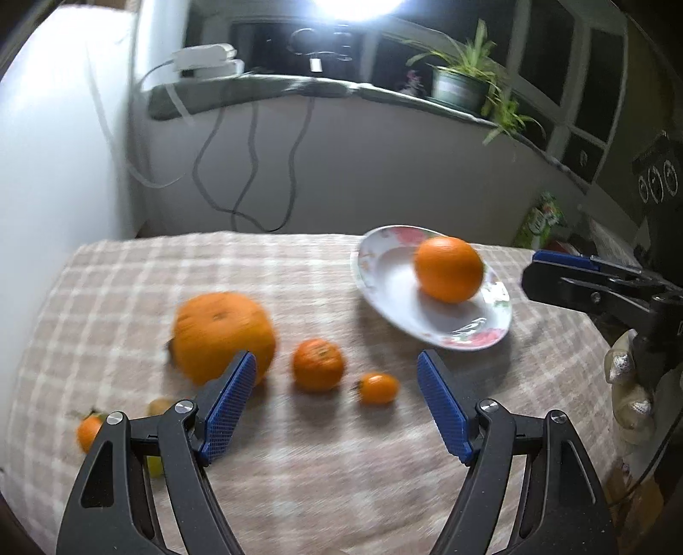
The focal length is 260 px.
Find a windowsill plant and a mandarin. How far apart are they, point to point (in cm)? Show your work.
Windowsill plant: pixel (461, 81), depth ≈ 45.6 cm
Mandarin: pixel (318, 365), depth ≈ 16.5 cm
Gap across the image ≈ 64.6 cm
Depth gap = 45.6 - 16.5 = 29.1 cm
Distance = √(gap across the image² + depth gap²) = √(64.6² + 29.1²) = 70.9 cm
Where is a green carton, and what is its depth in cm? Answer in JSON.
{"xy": [542, 222], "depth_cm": 67.6}
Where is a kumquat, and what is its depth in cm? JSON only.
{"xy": [378, 387], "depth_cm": 17.0}
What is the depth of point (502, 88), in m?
0.39
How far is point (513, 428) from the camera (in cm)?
5.8
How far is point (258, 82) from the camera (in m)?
0.37
